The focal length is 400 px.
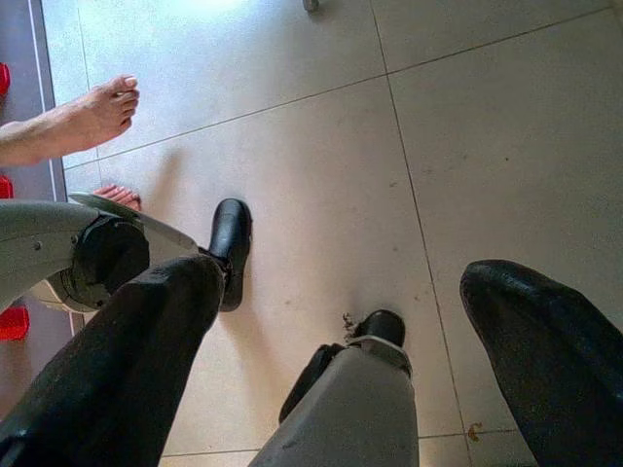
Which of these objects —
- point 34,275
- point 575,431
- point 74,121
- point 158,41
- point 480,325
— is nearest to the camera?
point 575,431

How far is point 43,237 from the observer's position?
0.276m

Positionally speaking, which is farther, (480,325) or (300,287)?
(300,287)

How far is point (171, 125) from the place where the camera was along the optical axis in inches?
28.74

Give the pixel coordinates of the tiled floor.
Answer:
(320, 117)

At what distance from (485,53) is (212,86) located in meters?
0.459

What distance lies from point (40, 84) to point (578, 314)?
3.320 ft

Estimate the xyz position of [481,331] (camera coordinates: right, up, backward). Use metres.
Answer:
(0.042, -0.025, -0.095)

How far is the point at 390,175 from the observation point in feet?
2.037

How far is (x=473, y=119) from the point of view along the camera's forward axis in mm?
594

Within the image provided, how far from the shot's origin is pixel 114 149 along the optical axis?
766mm

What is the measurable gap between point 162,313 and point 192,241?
1.423 feet

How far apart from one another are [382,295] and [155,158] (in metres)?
0.486

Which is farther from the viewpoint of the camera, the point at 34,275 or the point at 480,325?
the point at 34,275

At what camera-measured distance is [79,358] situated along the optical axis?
0.061 meters

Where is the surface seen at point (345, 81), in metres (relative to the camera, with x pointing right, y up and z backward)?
(0.056, 0.245, -0.645)

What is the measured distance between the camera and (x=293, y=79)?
668 mm

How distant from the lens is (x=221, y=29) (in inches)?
27.91
